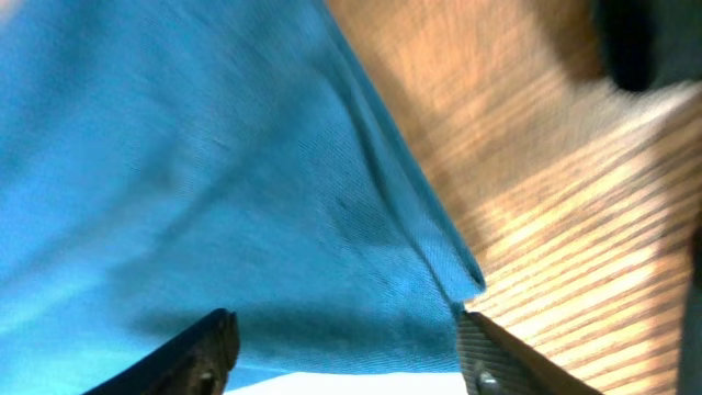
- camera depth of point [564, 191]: 11.5 cm
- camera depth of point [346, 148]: 12.3 cm
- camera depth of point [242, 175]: 13.8 cm
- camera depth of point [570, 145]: 10.9 cm
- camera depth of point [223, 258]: 15.3 cm
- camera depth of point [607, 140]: 10.6 cm
